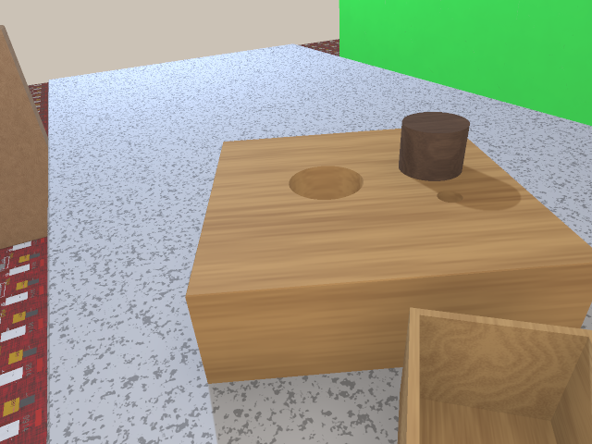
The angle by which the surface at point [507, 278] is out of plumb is 0 degrees.
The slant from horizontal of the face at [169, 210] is 0 degrees.
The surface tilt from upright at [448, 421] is 90 degrees.
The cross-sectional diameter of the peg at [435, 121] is 4 centimeters.
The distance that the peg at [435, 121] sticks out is 3 centimeters.
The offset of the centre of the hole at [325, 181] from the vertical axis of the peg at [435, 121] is 7 centimeters.
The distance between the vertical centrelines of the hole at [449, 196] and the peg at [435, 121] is 4 centimeters.
